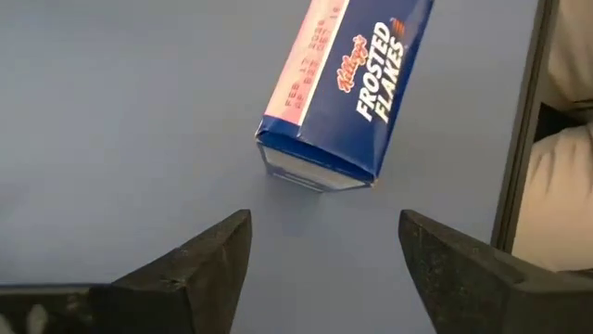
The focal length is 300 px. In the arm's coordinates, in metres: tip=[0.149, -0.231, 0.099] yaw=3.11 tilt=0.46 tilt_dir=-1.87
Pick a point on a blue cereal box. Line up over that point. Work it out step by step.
Blue cereal box: at (343, 88)
Where the gripper would land: (294, 211)
Gap right in the picture ≈ 0.002 m
Gap up in the picture ≈ 0.044 m
Picture right, in the arm's axes = (cos(yaw), sin(yaw)) = (cos(3.11), sin(3.11)) = (-1.000, 0.032)
Picture up, in the arm's axes = (-sin(yaw), cos(yaw)) = (-0.032, -1.000)
Move = gap right × picture right + gap up × picture up = 0.002 × (-1.000, 0.032) + 0.044 × (-0.032, -1.000) = (-0.003, -0.044) m
Target = tip + move = (0.149, -0.231) + (-0.003, -0.044) = (0.146, -0.275) m
Length of the move = √((-0.003)² + (-0.044)²) = 0.044 m
Lined up already (within 0.02 m)? 0.044 ≥ 0.02, so no
